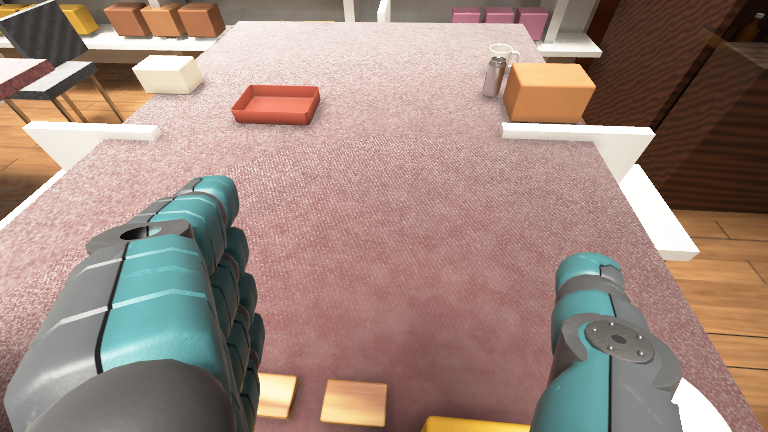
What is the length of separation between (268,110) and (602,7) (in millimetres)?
2805

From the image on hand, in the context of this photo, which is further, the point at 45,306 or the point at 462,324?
the point at 45,306

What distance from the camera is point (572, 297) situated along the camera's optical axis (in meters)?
0.13

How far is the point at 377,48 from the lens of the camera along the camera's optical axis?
4.825 feet

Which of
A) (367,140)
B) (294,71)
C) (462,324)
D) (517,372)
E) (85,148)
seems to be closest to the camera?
(517,372)

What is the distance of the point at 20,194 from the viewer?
1949mm

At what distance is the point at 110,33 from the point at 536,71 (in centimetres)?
322.0

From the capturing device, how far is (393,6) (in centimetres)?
244.3

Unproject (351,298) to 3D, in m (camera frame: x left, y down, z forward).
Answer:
(0.066, 0.167, 0.634)

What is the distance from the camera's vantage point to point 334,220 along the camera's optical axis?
772 millimetres

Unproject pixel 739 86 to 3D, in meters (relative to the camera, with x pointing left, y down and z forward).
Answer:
(-1.459, -0.531, 1.289)

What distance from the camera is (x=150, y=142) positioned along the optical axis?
1004 millimetres

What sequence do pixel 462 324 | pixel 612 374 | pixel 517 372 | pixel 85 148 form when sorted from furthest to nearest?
1. pixel 85 148
2. pixel 462 324
3. pixel 517 372
4. pixel 612 374

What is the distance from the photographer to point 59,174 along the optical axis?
51.88 inches

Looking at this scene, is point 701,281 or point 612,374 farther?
point 701,281

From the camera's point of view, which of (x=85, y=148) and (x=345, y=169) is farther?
(x=85, y=148)

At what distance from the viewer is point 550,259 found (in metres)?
0.69

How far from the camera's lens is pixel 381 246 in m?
0.72

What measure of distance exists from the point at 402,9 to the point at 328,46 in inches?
51.77

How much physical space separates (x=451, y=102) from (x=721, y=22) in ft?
4.25

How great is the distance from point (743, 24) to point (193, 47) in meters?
3.69

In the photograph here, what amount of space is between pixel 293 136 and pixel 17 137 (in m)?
2.83

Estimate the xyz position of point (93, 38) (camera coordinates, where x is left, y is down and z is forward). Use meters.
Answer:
(2.255, -1.378, 2.439)
